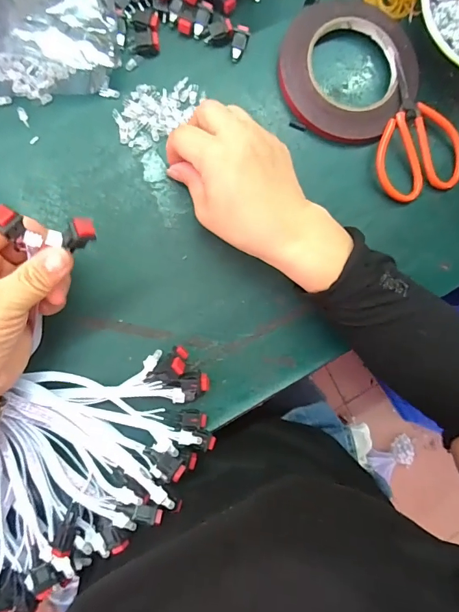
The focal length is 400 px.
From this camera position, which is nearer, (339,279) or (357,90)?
(339,279)

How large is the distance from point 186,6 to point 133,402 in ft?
1.03

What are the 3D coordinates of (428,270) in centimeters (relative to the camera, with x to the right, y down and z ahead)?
(17.5, -3.1, 35.5)

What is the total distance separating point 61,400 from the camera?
29.8cm

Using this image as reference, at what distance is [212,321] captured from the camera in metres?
0.33

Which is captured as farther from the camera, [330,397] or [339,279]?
[330,397]

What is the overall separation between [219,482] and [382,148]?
0.31 meters

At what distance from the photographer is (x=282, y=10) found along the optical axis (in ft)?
1.13

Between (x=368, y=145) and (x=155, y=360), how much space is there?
0.26 meters

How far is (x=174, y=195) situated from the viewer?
32.7cm

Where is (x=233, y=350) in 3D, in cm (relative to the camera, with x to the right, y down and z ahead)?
(0.3, 3.6, 33.1)

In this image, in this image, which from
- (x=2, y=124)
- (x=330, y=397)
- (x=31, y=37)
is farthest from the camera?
(x=330, y=397)

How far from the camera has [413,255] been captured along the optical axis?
1.154 feet

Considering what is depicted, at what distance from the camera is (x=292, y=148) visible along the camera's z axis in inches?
13.61

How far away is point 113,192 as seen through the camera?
0.32 metres

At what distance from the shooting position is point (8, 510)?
11.14 inches

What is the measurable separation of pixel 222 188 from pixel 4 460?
24.1 centimetres

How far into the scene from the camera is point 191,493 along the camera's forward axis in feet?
1.05

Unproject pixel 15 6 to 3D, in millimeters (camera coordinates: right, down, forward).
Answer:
(-155, -217, 292)

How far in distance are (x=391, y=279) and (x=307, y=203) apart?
8.0cm

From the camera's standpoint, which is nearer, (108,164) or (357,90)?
(108,164)

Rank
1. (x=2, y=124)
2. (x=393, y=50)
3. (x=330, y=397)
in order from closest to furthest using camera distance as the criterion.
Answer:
1. (x=2, y=124)
2. (x=393, y=50)
3. (x=330, y=397)

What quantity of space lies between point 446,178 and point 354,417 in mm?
993
